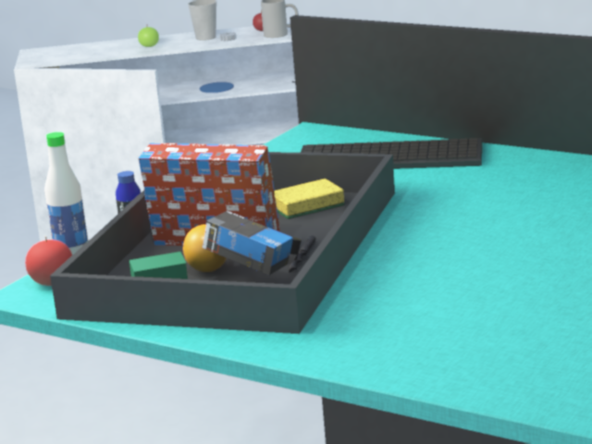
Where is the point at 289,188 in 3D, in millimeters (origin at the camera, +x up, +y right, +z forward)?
(61, -11, 2794)

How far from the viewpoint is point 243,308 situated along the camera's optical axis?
7.566 ft

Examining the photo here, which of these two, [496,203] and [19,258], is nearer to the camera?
[496,203]

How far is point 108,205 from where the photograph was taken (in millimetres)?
4512

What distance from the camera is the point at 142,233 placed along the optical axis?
2.70 meters

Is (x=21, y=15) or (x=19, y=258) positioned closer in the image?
(x=19, y=258)

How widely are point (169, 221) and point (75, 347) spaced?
1.89m

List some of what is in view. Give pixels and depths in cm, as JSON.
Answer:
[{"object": "bottle", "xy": [64, 196], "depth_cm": 255.7}]

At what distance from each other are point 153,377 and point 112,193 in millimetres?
595

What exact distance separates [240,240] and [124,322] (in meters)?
0.22

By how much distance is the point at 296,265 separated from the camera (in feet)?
8.26

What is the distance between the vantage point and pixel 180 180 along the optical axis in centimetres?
258.8

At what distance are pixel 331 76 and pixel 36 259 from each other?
91.9cm

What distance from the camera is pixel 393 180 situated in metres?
2.81

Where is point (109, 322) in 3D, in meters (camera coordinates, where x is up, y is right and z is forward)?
(-0.156, -0.289, 2.387)

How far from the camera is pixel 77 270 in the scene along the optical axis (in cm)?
245.2

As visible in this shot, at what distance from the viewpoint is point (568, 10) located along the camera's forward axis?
199.69 inches

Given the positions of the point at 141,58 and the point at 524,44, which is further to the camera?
the point at 141,58
